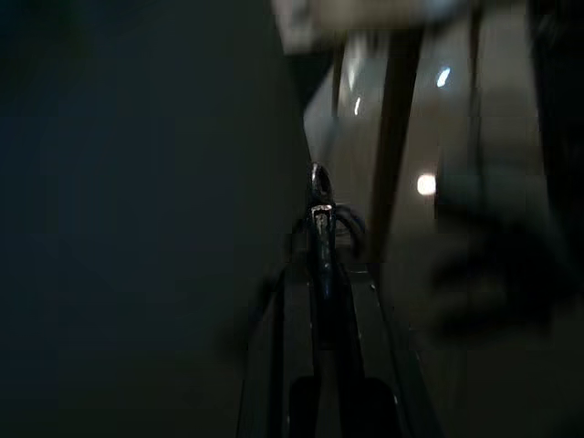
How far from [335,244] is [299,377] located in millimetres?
45

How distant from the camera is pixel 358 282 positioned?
8.8cm

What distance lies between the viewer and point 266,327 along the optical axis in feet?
0.261

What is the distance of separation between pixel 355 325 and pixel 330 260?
0.087ft

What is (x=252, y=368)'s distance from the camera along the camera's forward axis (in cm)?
7.2

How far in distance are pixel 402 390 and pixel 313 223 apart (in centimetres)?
5.5

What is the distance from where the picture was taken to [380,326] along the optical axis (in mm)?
77

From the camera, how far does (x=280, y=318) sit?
0.264 ft

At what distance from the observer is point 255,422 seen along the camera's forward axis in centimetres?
6.5

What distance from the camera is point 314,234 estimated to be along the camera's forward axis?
10.8 cm

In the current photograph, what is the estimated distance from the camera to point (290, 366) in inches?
2.72

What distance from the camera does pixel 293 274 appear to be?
9.2 centimetres

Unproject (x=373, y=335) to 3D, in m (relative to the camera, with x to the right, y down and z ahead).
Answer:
(0.017, 0.023, 0.075)

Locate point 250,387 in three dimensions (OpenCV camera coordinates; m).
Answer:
(-0.008, 0.031, 0.069)

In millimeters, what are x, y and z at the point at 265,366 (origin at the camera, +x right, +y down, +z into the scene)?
(-5, 28, 72)
